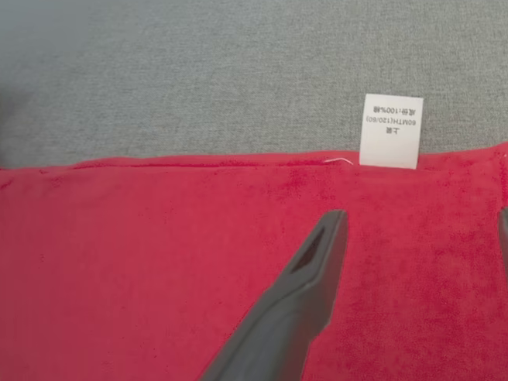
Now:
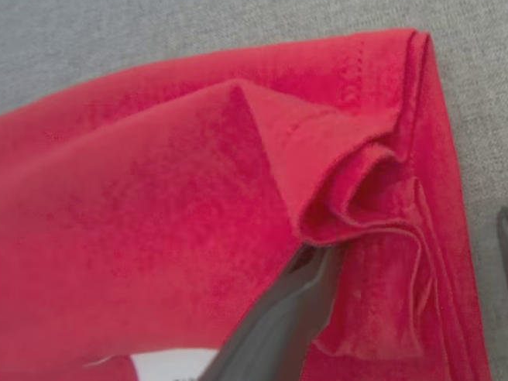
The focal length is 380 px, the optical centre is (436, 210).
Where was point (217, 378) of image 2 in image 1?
on the gripper
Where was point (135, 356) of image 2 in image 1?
out of view
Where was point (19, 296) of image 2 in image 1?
out of view
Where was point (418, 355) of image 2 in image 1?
out of view
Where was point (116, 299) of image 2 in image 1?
out of view
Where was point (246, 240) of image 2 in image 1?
out of view
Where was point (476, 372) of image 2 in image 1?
out of view
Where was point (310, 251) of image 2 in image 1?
on the gripper
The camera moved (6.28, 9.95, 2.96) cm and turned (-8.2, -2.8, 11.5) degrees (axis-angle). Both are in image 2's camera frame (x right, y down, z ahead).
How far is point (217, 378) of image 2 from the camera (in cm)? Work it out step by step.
In image 1: it moves with the camera, so can't triangulate
Depth by eye ~ 6.0 cm
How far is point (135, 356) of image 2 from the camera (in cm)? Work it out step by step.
In image 1: out of view, so can't triangulate
Depth by eye ~ 10.2 cm
